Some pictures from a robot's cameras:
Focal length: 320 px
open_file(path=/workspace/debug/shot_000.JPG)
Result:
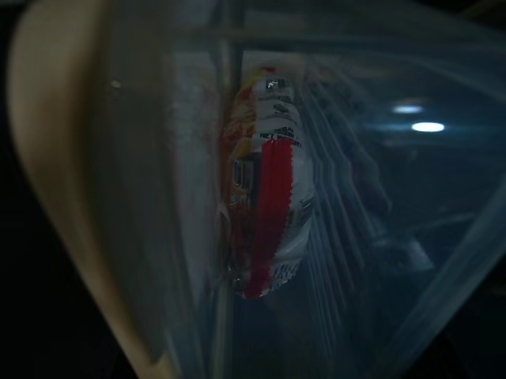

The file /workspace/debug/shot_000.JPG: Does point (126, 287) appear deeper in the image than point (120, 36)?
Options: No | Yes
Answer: No
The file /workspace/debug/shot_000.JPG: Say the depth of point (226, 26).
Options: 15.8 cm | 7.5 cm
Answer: 15.8 cm
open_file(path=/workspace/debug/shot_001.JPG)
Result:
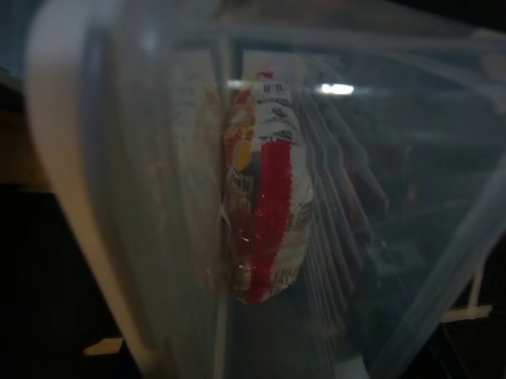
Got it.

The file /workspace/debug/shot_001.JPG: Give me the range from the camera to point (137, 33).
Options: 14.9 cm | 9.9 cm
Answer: 14.9 cm
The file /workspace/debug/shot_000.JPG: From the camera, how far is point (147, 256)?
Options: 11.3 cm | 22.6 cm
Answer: 11.3 cm
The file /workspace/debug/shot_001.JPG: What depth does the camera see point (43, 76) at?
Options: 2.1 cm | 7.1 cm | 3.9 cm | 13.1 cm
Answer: 13.1 cm
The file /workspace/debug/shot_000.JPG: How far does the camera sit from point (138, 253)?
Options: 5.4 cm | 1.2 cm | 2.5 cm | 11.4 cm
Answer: 11.4 cm
